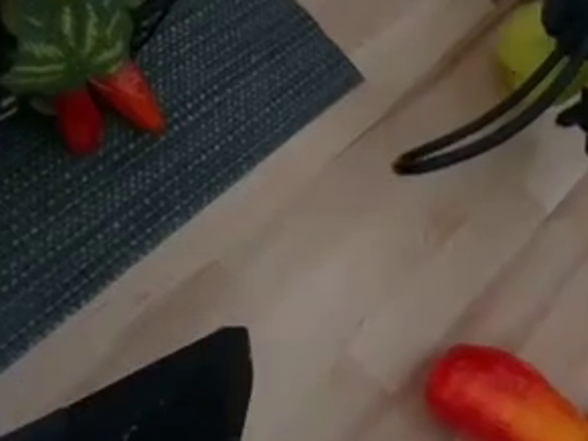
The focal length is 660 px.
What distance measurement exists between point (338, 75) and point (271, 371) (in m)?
0.201

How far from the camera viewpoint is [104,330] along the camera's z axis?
1.199 ft

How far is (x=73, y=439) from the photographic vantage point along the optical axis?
0.070m

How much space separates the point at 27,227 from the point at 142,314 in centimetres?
7.2

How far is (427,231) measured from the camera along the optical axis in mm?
440

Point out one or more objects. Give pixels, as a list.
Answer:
- yellow-green fruit [540,49]

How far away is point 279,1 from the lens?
1.478ft

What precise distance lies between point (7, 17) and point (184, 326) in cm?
17.6

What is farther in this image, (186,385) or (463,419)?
(463,419)

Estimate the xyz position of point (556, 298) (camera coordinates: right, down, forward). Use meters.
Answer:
(0.195, 0.058, 0.459)

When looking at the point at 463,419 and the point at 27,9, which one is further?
the point at 463,419

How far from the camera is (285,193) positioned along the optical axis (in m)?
0.416

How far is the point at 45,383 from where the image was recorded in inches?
13.82

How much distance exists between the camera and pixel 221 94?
0.420 m

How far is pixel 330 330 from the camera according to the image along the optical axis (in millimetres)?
402

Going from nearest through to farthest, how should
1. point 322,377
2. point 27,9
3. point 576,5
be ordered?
1. point 27,9
2. point 576,5
3. point 322,377

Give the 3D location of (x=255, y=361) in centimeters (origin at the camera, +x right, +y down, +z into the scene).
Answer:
(-2.0, 8.1, 38.4)

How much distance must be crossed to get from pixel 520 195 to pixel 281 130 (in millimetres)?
186
